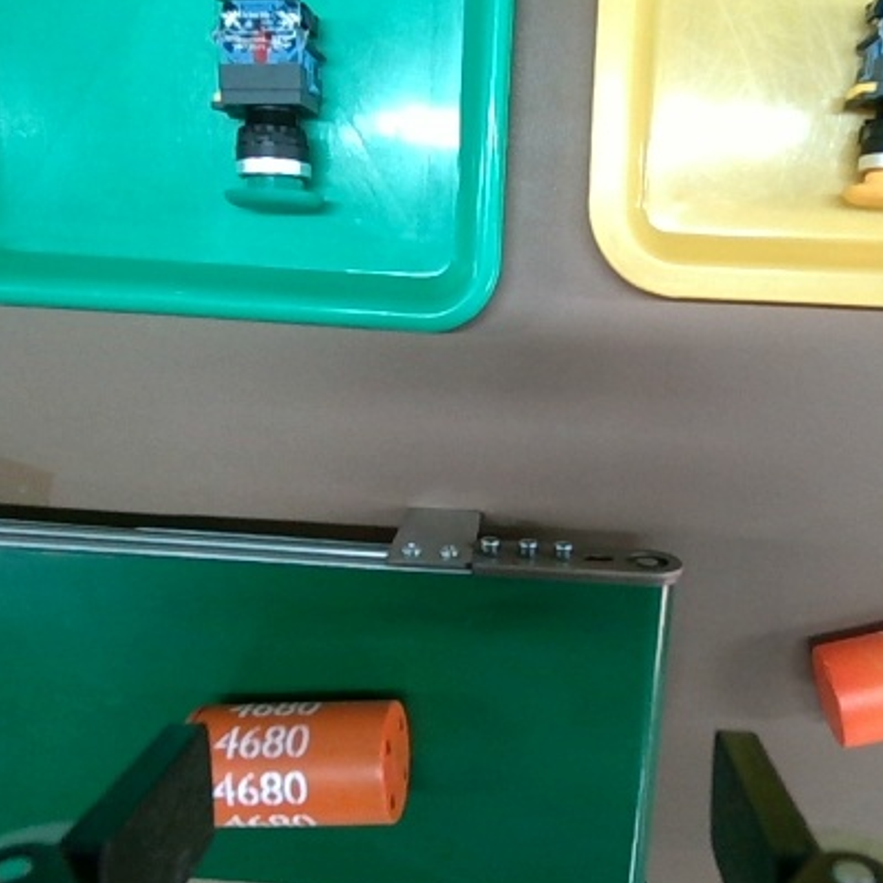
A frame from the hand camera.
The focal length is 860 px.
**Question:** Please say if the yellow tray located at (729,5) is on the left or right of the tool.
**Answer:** Right

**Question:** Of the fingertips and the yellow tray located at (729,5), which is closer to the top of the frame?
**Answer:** The yellow tray located at (729,5)

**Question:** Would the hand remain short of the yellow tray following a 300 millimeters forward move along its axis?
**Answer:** No

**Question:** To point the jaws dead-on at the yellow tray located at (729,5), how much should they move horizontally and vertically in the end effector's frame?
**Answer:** 94 millimeters to the right and 212 millimeters up

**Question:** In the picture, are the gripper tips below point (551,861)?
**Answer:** No

